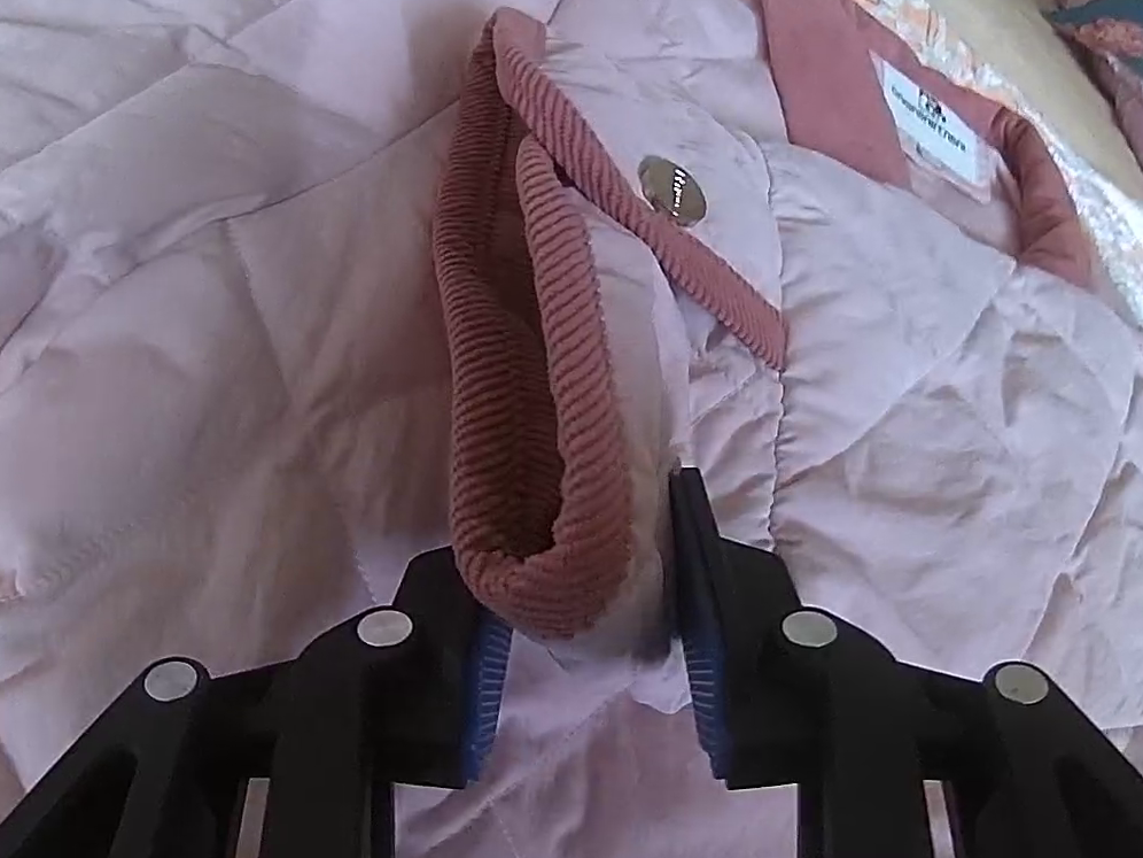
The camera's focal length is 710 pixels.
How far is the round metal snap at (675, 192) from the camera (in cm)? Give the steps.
Actual size ≈ 1.6 cm
Edges: (638, 168), (706, 212)
Apparent size = √((706 - 638)² + (212 - 168)²) = 81 px
Distance = focal length × actual size / apparent size = 710 × 1.6 / 81 = 14.0 cm
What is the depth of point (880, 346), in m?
0.159
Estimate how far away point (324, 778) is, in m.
0.054
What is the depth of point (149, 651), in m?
0.084
